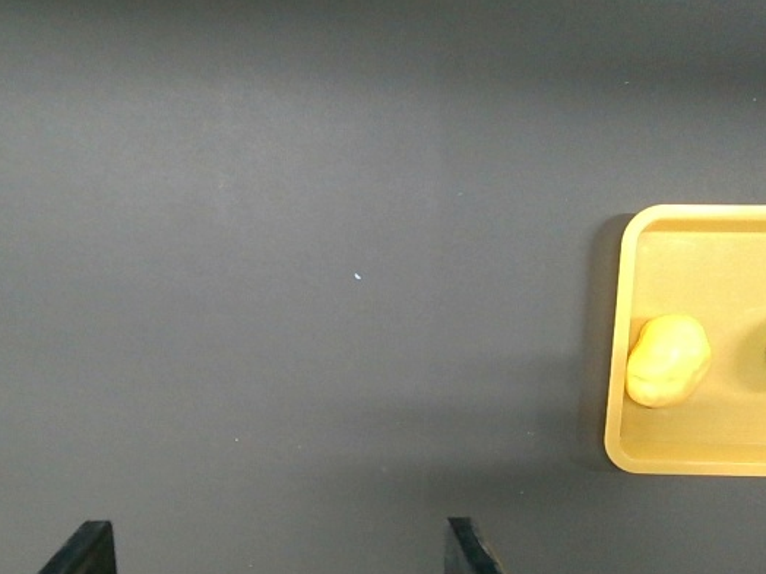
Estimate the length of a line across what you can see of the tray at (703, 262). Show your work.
True size ≈ 26.3 cm
Edge pixels: (692, 206), (692, 473)
Size in the image = 473 − 206 = 267 px
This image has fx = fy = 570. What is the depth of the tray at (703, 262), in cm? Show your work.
Depth = focal length × true size ÷ size in the image = 570 × 26.3 ÷ 267 = 56.1 cm
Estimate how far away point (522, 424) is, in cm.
59.0
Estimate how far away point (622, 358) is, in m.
0.551
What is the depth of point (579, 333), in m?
0.574
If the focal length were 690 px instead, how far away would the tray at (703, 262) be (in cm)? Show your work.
Depth = focal length × true size ÷ size in the image = 690 × 26.3 ÷ 267 = 68.0 cm
